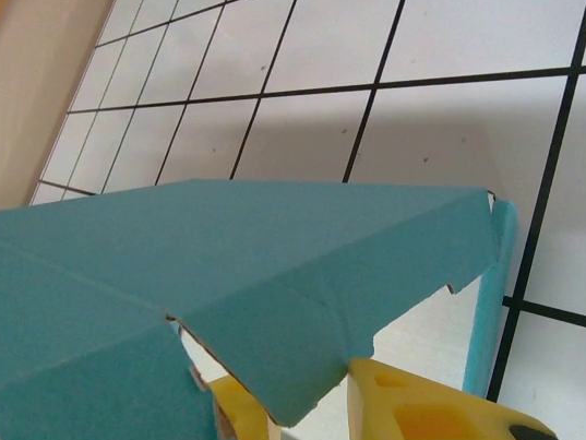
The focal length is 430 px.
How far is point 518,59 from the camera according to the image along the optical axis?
19.3cm

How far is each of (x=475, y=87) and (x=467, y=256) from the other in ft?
0.364

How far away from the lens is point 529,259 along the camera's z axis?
16.4cm

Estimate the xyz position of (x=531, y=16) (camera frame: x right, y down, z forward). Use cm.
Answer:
(11.0, -9.4, 19.5)

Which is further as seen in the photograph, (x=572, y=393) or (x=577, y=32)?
(x=577, y=32)

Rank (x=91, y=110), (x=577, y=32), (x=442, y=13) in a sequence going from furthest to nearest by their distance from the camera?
(x=91, y=110), (x=442, y=13), (x=577, y=32)

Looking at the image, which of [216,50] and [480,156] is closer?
[480,156]

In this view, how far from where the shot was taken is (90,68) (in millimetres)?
596

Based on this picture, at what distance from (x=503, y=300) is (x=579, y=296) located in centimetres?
2.6

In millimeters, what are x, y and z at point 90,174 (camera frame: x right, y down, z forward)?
(-222, -50, 476)

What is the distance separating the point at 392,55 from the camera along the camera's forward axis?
0.244m

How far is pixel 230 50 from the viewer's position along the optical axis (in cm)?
36.3

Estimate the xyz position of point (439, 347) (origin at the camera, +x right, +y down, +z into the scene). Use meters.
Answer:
(0.061, 0.053, 0.176)

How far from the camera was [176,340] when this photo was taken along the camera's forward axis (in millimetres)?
61

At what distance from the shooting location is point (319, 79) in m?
0.278

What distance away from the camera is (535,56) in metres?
0.188

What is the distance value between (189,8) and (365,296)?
43.6cm

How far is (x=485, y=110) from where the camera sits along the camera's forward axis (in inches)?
7.72

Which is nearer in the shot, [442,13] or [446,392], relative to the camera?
[446,392]

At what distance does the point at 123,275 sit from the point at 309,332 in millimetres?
39

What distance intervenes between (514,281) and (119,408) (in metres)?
0.155

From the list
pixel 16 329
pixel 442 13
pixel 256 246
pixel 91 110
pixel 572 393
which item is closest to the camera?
pixel 16 329

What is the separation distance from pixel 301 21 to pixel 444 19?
0.384ft
